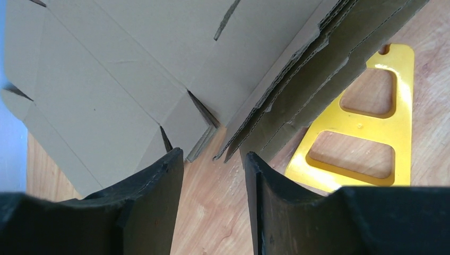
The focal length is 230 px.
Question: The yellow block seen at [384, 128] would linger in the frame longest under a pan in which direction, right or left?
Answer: right

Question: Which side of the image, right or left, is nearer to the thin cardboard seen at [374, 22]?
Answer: right

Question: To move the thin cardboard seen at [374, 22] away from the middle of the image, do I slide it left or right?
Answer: right

